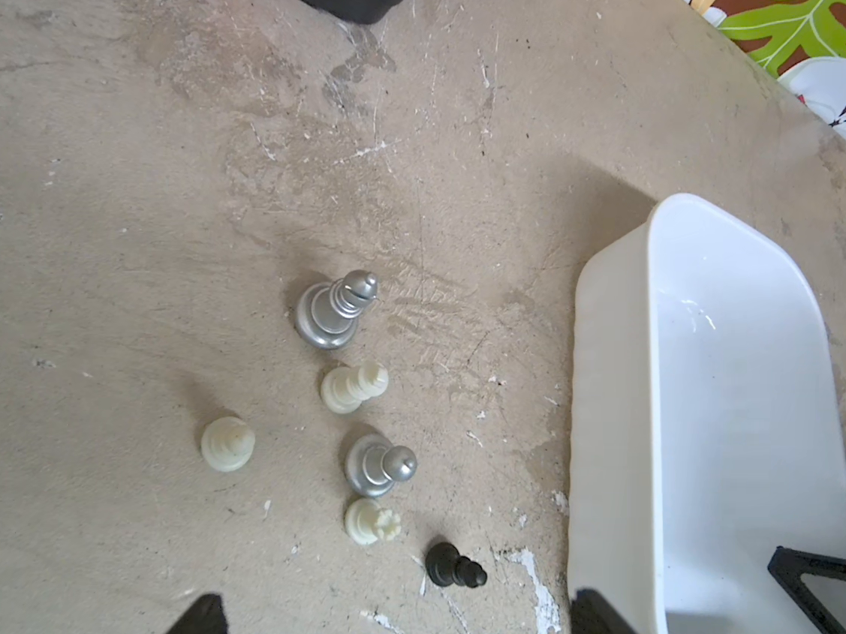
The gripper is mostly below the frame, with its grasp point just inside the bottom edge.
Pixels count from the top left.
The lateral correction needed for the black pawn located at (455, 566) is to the right.
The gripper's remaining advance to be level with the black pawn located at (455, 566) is 89 millimeters.
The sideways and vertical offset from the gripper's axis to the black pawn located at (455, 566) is 22 millimeters to the right and 93 millimeters down.
